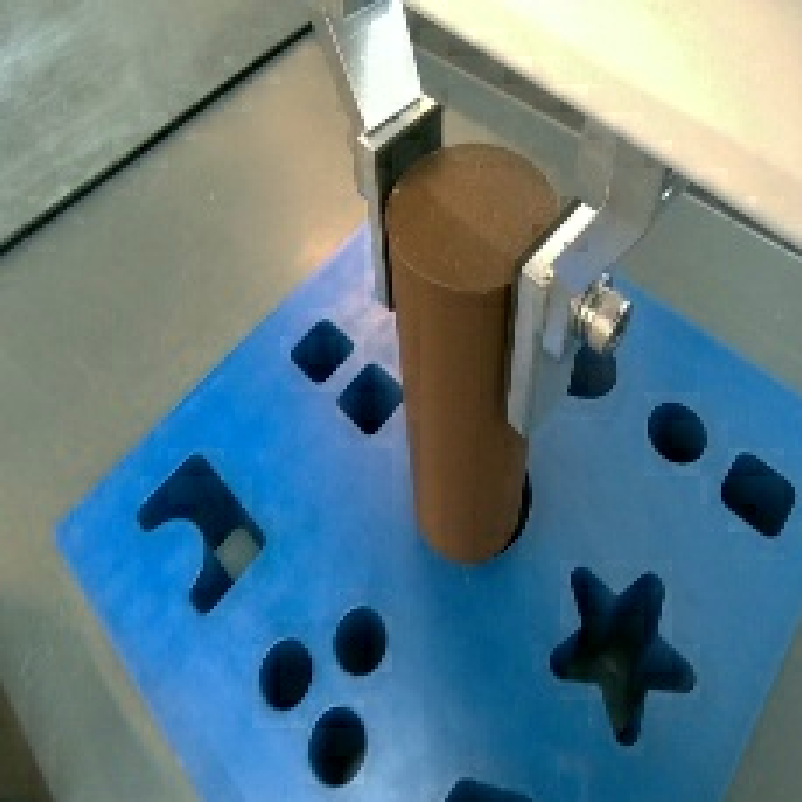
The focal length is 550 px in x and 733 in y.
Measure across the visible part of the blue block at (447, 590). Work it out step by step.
True size ≈ 24.1 cm
Edge pixels: (132, 455), (750, 720)
Size in the image = sqrt((750 - 132)^2 + (720 - 455)^2) = 672 px
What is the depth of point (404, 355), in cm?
14.1
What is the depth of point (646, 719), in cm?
17.1
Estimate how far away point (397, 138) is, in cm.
12.8
